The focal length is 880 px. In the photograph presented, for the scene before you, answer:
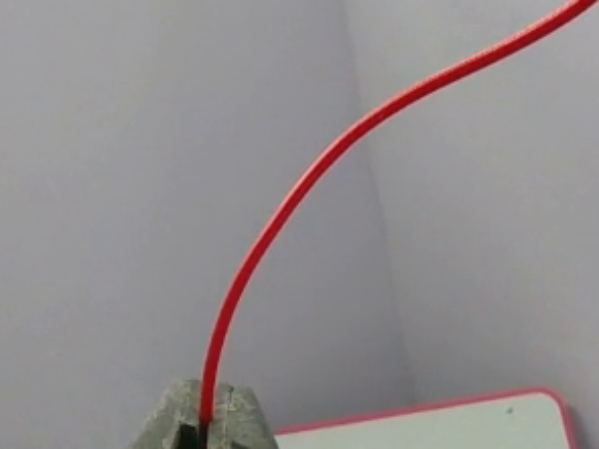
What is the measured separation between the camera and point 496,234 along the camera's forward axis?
3.039 ft

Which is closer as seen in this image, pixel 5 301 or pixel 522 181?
pixel 5 301

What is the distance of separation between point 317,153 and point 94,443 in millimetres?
404

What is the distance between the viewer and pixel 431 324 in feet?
3.443

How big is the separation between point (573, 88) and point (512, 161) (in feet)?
0.341

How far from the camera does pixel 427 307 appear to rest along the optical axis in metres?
1.047

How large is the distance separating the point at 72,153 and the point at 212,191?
0.159 meters

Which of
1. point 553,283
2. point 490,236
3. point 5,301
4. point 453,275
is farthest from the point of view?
point 453,275

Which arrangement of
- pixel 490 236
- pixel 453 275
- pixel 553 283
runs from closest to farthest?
pixel 553 283 → pixel 490 236 → pixel 453 275

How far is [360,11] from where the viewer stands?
996 millimetres

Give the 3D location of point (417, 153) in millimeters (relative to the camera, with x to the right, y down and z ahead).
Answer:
(128, -77, 995)

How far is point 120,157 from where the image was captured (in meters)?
0.881

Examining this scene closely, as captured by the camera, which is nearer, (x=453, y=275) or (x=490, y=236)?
(x=490, y=236)

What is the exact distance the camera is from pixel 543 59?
82.4 cm

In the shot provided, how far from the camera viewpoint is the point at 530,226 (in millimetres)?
884

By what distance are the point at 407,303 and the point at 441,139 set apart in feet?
0.732

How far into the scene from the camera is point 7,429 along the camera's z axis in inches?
32.37

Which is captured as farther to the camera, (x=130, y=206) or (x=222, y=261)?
(x=222, y=261)

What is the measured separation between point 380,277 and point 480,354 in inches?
6.16

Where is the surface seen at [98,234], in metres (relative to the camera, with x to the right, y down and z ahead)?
(-0.201, 0.011, 0.870)

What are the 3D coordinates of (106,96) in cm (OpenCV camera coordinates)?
(-19.1, -12.5, 87.0)

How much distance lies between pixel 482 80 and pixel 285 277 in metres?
0.300

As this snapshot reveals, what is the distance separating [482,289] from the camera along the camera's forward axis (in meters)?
0.965
